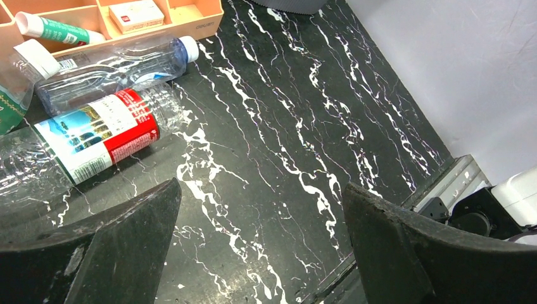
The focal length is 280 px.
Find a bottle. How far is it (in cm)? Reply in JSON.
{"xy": [58, 151], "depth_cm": 22.4}
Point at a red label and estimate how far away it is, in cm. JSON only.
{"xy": [129, 142], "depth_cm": 26.4}
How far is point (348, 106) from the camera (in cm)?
50.1
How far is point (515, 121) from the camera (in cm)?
52.1
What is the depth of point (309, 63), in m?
0.500
